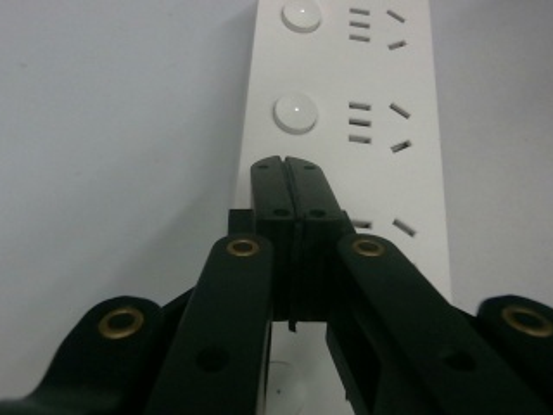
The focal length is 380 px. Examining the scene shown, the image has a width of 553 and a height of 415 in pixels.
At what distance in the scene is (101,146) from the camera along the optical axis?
14.5 centimetres

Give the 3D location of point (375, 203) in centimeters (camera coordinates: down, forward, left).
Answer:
(-0.1, 12.2, -3.2)

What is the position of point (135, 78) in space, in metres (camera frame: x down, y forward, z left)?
(-0.055, 0.157, 0.060)

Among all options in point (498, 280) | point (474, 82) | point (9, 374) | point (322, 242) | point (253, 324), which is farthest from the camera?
point (474, 82)

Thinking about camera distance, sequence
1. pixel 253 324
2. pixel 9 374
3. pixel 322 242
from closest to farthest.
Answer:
pixel 253 324, pixel 322 242, pixel 9 374

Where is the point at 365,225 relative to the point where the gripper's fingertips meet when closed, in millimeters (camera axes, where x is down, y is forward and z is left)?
(10, 11, -29)

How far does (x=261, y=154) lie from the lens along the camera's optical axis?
0.398 ft

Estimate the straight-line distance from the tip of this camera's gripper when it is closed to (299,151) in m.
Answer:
0.02

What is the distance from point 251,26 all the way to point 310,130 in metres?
0.08

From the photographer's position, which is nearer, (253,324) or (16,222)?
(253,324)

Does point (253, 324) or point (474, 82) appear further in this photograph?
point (474, 82)

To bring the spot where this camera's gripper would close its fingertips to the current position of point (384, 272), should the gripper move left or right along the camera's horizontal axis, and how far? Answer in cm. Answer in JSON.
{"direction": "right", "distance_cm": 2.1}

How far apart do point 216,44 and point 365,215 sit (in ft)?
0.35

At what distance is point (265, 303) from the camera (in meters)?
0.06

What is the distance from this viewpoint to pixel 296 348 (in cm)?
9.2

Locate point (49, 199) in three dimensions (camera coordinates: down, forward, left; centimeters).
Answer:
(-0.3, 13.5, 8.5)

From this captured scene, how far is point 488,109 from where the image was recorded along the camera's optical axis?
17.8cm

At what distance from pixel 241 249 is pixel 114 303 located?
25 mm

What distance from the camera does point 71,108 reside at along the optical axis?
149mm

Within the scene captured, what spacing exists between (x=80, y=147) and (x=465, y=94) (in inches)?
6.75

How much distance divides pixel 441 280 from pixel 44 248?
13.5cm

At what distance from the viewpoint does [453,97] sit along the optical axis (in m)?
0.18

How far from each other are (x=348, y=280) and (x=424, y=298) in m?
0.01

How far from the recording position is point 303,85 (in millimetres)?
132

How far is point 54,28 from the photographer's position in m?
0.16

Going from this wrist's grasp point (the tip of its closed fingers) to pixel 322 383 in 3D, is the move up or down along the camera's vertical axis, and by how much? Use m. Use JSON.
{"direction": "down", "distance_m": 0.047}
